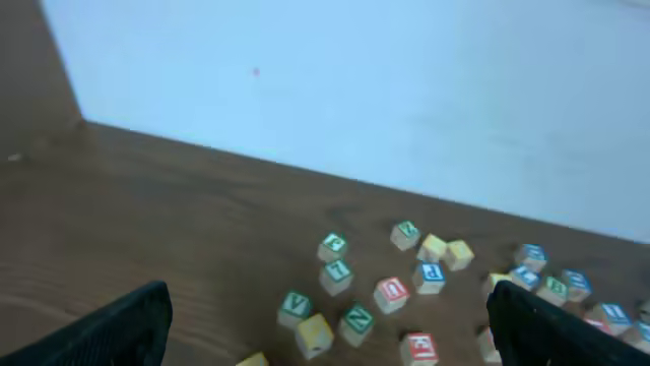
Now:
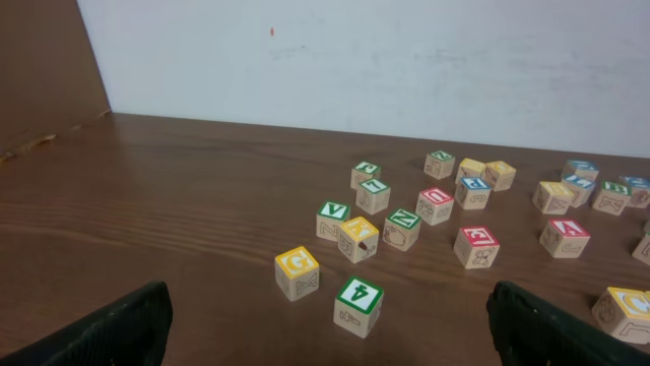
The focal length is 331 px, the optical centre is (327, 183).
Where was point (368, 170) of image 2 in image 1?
[335, 246]
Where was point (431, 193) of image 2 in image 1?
[389, 285]
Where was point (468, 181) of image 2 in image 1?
[426, 268]
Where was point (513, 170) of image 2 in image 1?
[470, 254]
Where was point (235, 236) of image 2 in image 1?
[200, 317]
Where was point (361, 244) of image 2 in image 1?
[315, 348]
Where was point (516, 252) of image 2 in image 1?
[454, 353]
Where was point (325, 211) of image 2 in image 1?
[287, 305]
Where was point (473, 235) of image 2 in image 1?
[417, 345]
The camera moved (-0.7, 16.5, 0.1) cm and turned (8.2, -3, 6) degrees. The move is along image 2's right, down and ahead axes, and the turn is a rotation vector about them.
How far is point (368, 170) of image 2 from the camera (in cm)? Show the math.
Match in image 1: (335, 246)
Lens distortion: small
Corrected for the turn = (335, 246) rotated by (-8.2, 3, -6) degrees = (362, 295)
Shift in y = 295 − 170 = 125 px
Pixels from centre = 295 − 183 = 112 px
Depth = (focal length × move down − pixels from centre × move ahead) / shift = (331 × 16.5 − 112 × 0.1) / 125 = (5461.5 − 11.2) / 125 = 5450.3 / 125 = 43.6 cm
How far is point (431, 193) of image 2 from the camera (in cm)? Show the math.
Match in image 1: (389, 285)
Lens distortion: small
Corrected for the turn = (389, 285) rotated by (-8.2, 3, -6) degrees = (425, 333)
Shift in y = 333 − 193 = 140 px
Pixels from centre = 333 − 183 = 150 px
Depth = (focal length × move down − pixels from centre × move ahead) / shift = (331 × 16.5 − 150 × 0.1) / 140 = (5461.5 − 15) / 140 = 5446.5 / 140 = 38.9 cm
